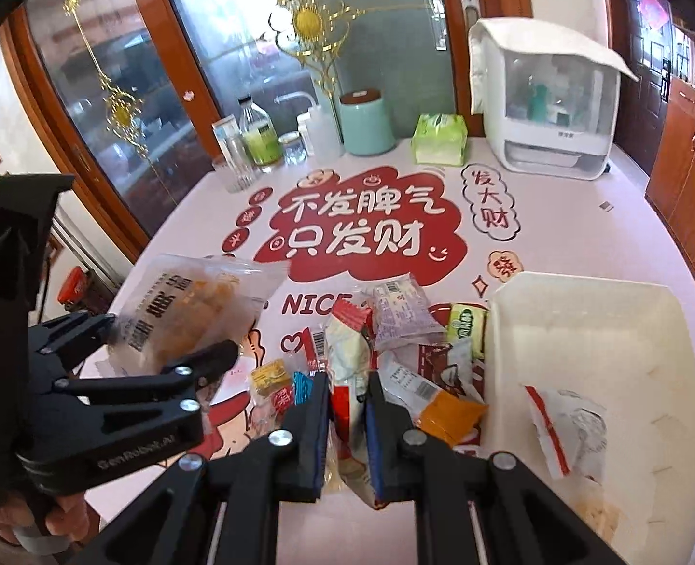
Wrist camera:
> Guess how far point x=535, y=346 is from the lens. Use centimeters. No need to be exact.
27 cm.
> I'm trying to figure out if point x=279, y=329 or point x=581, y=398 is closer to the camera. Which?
Point x=581, y=398.
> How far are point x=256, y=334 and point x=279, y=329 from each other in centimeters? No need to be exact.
3 cm.
